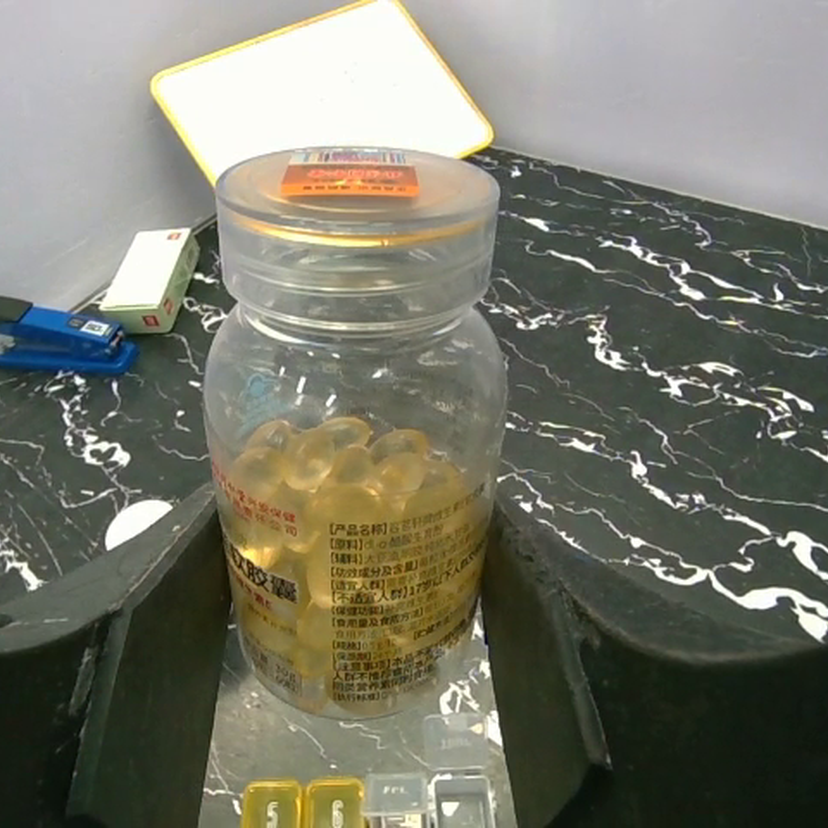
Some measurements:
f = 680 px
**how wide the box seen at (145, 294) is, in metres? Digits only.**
0.064

